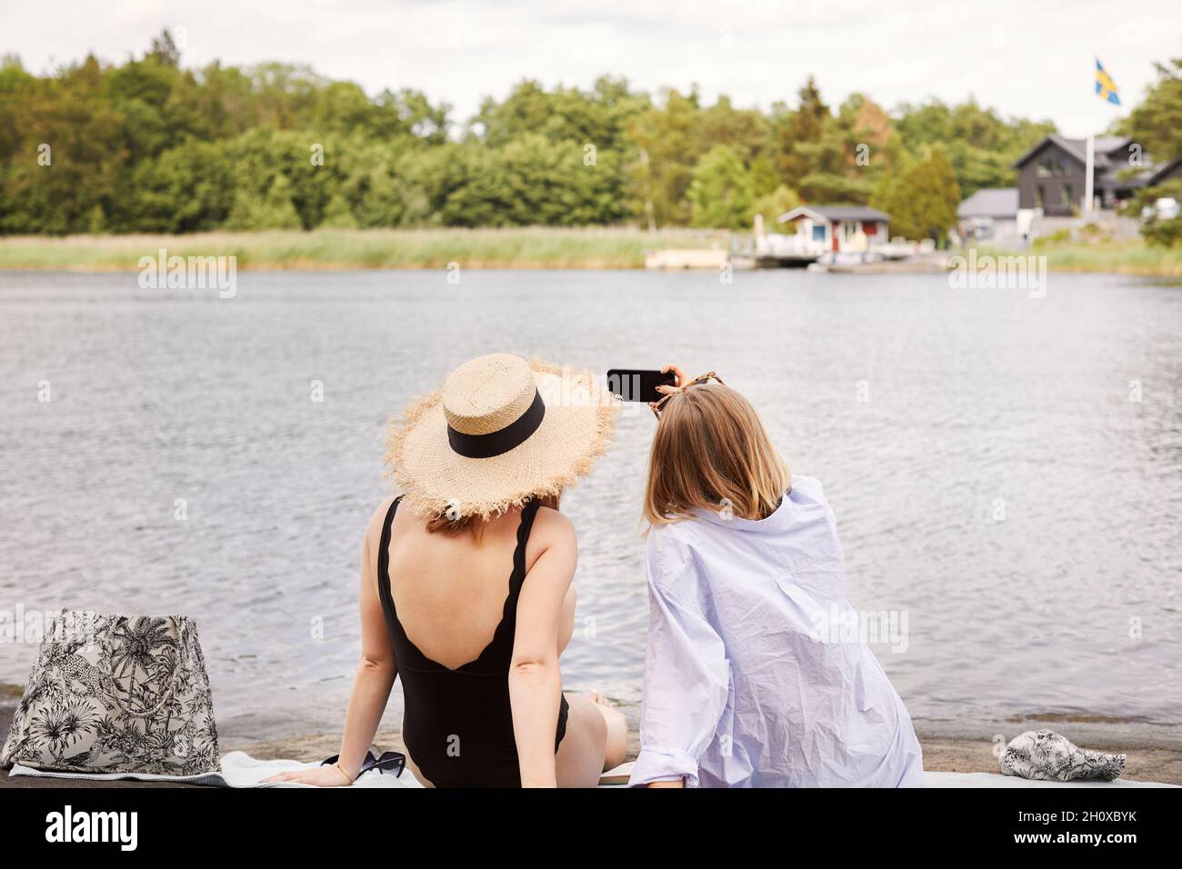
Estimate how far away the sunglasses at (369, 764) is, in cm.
314.6
